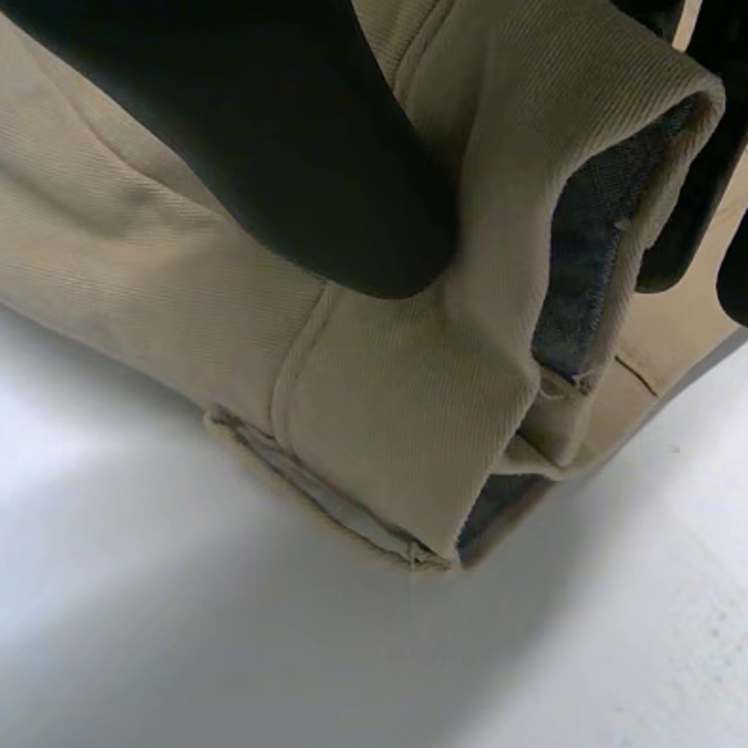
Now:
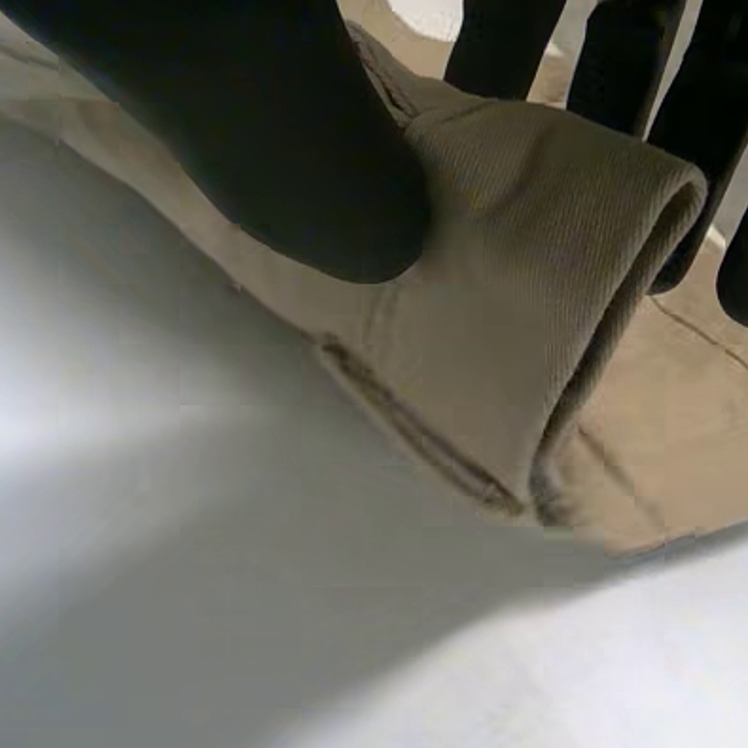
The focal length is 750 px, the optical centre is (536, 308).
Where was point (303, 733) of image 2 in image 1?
[525, 652]
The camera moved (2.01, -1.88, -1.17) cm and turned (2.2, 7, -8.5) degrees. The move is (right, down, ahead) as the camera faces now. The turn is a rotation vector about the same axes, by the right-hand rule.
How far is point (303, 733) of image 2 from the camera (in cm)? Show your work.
In image 1: (525, 652)
Lens distortion: small
Corrected for the turn = (525, 652) rotated by (-2.2, -7, 8.5) degrees = (377, 680)
Disparity in x = 377 - 303 = 74 px
Pixels from centre = 377 - 536 = -159 px
Depth = (focal length * move right - pixels from centre * move ahead) / disparity = (750 * 2.01 - (-159) * (-1.17)) / 74 = (1507.5 - 186.03) / 74 = 1321.47 / 74 = 17.9 cm
